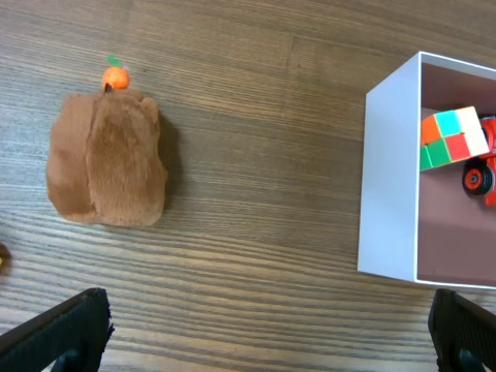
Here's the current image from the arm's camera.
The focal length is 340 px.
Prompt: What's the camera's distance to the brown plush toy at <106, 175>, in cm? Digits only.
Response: 21.9

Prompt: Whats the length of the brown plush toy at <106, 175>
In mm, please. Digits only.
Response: 101

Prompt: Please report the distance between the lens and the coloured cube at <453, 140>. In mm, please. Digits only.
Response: 320

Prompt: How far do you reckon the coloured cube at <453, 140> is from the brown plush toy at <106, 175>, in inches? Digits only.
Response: 11.9

